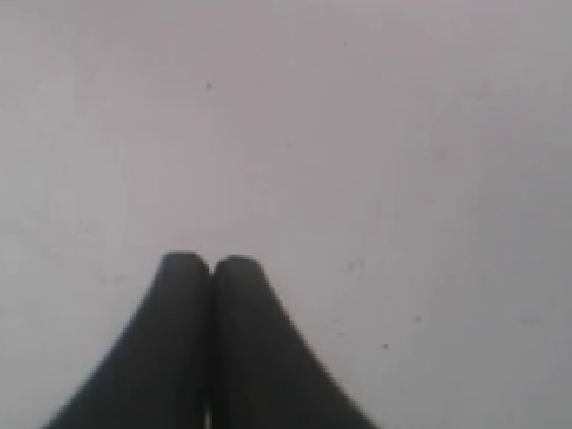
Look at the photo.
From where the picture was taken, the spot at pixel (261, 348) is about 9 centimeters away.
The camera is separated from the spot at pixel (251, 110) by 29 centimeters.
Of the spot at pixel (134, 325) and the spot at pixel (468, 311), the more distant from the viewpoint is the spot at pixel (468, 311).
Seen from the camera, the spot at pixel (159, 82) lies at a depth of 28 centimeters.
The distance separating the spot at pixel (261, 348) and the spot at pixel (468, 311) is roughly 23 centimeters.
